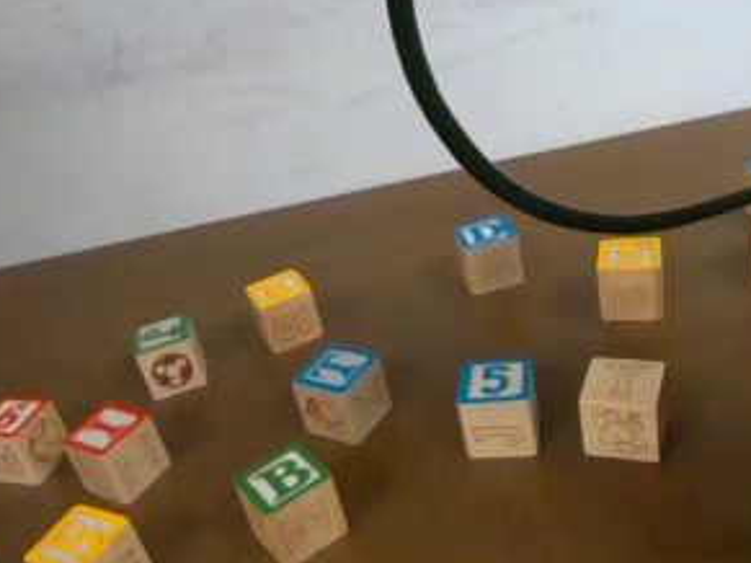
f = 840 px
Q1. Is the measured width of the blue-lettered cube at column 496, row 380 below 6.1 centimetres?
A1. Yep.

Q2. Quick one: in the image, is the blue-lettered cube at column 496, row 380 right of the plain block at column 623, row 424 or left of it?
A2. Left.

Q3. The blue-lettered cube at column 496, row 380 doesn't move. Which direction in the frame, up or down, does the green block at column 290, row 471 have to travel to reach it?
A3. Up.

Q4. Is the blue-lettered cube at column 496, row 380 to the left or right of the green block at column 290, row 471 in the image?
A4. Right.

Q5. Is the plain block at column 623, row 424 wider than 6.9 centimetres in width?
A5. Nope.

